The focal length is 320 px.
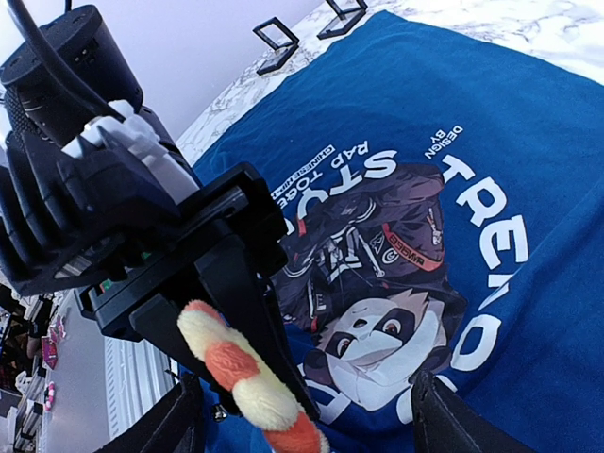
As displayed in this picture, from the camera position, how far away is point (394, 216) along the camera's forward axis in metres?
0.209

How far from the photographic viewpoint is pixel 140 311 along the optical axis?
0.107 m

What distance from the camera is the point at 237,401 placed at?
72mm

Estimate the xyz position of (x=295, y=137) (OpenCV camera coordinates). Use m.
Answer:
(-0.008, -0.096, 0.343)

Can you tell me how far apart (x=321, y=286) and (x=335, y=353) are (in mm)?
49

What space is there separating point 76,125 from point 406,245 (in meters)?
0.191

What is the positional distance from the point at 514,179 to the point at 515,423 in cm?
13.6

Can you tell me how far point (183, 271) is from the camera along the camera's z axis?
117 millimetres

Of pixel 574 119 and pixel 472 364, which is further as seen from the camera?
pixel 574 119

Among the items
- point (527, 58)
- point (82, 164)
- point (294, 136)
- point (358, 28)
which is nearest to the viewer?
point (82, 164)

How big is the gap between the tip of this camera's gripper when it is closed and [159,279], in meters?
0.068

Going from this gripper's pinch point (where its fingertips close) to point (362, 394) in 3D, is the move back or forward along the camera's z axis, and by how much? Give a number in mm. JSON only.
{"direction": "forward", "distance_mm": 53}

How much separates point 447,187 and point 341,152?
11.3cm

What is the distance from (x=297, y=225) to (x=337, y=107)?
147 mm

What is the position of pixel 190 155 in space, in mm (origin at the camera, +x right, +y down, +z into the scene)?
(-204, -126, 549)

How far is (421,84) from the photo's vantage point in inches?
10.40

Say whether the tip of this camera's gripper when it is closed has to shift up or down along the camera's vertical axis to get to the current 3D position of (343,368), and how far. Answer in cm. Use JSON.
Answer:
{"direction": "down", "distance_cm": 2.6}

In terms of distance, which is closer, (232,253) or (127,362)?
(232,253)

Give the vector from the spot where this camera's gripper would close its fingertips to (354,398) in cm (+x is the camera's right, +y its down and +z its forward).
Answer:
(2.5, 3.5, 5.3)

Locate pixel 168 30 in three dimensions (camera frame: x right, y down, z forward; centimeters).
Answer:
(-29.9, -43.2, 58.2)

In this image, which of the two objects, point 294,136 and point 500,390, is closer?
point 500,390

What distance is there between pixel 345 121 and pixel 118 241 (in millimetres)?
271

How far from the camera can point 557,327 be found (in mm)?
113

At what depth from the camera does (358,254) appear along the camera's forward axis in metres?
0.211

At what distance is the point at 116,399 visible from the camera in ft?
1.069

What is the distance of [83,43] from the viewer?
0.098 meters

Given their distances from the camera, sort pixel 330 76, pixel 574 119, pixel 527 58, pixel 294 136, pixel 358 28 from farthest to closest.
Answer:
pixel 358 28, pixel 330 76, pixel 294 136, pixel 527 58, pixel 574 119
